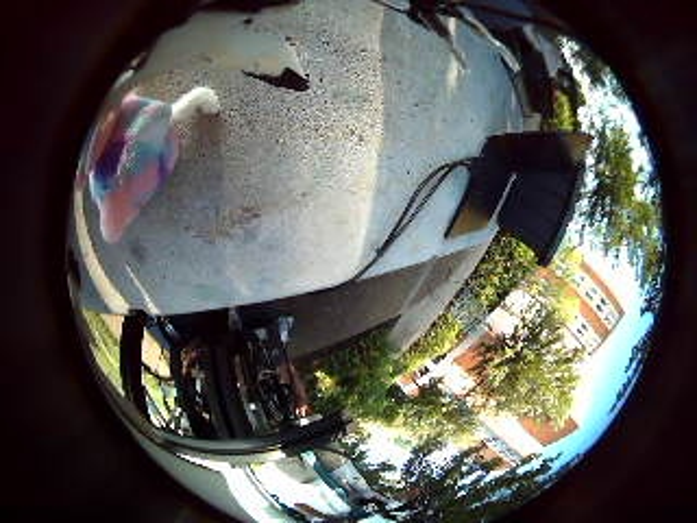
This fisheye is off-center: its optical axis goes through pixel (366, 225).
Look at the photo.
- Quick one: pixel (447, 365) or pixel (423, 127), which is farther out from the camera?
- Pixel (447, 365)
- Please tell me the depth of pixel (406, 306) as seen from the camera.
- 2.10 m
- If I'm looking through this camera, how far away is pixel (445, 319)?
- 4.16 m
- how far behind pixel (504, 269), depth-wise, is pixel (423, 384)?
- 1.09 m
